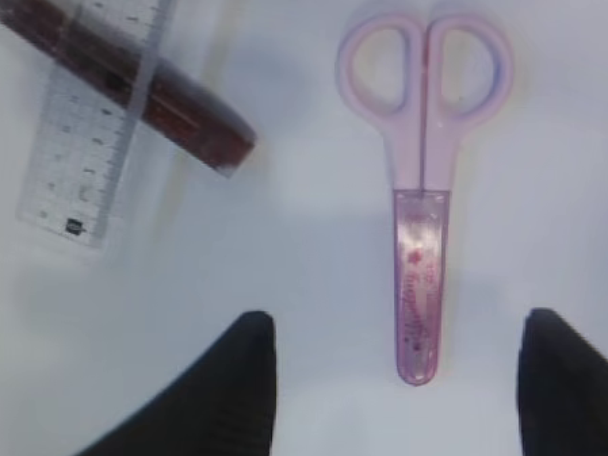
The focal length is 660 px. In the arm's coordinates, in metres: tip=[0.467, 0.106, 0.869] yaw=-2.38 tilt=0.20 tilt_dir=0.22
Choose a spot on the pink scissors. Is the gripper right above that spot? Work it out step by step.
Pink scissors: at (421, 196)
Going straight down, the gripper lands at: (442, 203)
Error right in the picture ≈ -0.006 m
Error up in the picture ≈ 0.002 m
Picture right, in the arm's axes = (cos(yaw), sin(yaw)) = (cos(-2.38), sin(-2.38)) = (-0.724, -0.690)
Picture up, in the arm's axes = (-sin(yaw), cos(yaw)) = (0.690, -0.724)
Move = error right × picture right + error up × picture up = -0.006 × (-0.724, -0.690) + 0.002 × (0.690, -0.724) = (0.006, 0.003) m
New position = tip + move = (0.467, 0.106) + (0.006, 0.003) = (0.473, 0.109) m
Distance to move = √(0.006² + 0.003²) = 0.007 m
Lined up (within 0.02 m)? 0.007 < 0.02, so yes
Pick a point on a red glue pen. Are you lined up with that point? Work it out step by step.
Red glue pen: at (98, 61)
Going straight down, the gripper lands at: (442, 203)
Error right in the picture ≈ -0.109 m
Error up in the picture ≈ 0.043 m
Picture right, in the arm's axes = (cos(yaw), sin(yaw)) = (cos(-2.38), sin(-2.38)) = (-0.724, -0.690)
Picture up, in the arm's axes = (-sin(yaw), cos(yaw)) = (0.690, -0.724)
Move = error right × picture right + error up × picture up = -0.109 × (-0.724, -0.690) + 0.043 × (0.690, -0.724) = (0.109, 0.044) m
New position = tip + move = (0.467, 0.106) + (0.109, 0.044) = (0.576, 0.150) m
Distance to move = √(0.109² + 0.044²) = 0.118 m
Lined up (within 0.02 m)? 0.118 ≥ 0.02, so no
